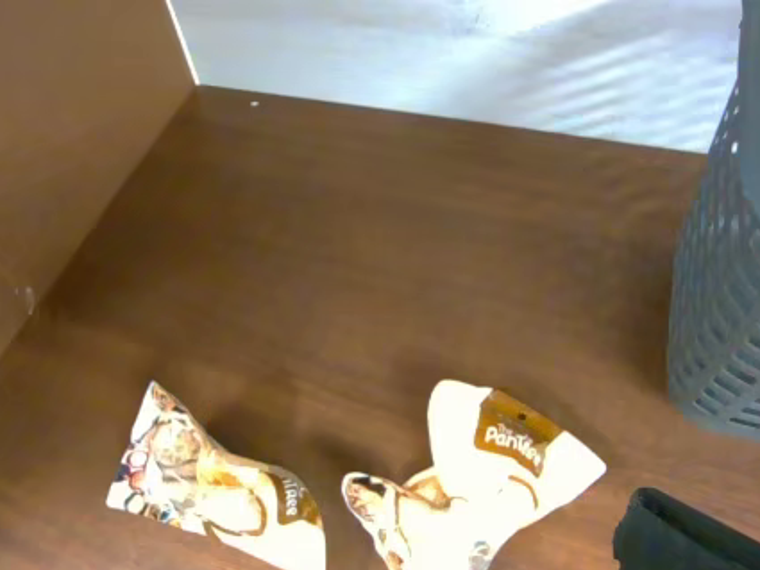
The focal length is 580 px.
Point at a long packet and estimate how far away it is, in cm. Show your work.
Position in the image: (215, 494)
Edges: (129, 443), (321, 518)
Size in pixels = √((321 - 129)² + (518 - 443)²) = 206 px
True size ≈ 18.1 cm
Depth = focal length × true size / size in pixels = 580 × 18.1 / 206 = 51.0 cm
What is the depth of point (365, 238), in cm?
66.8
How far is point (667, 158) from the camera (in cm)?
66.7
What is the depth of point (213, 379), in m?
0.599
